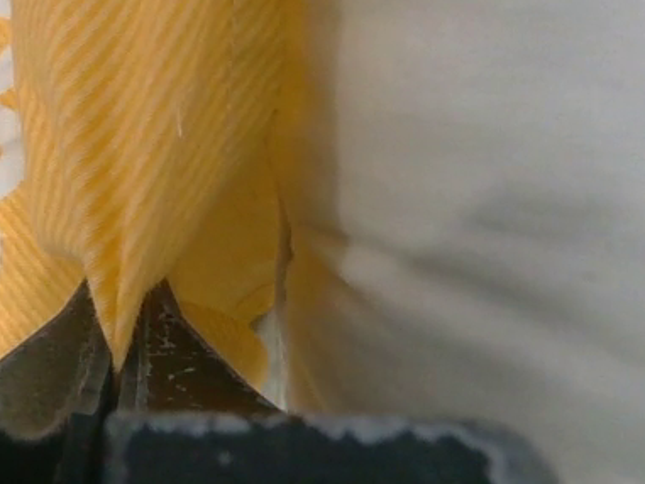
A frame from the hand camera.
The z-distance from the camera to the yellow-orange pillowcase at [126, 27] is 11.5 cm.
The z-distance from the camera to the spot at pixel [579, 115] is 17.3 cm.
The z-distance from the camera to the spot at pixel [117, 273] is 11.1 cm.
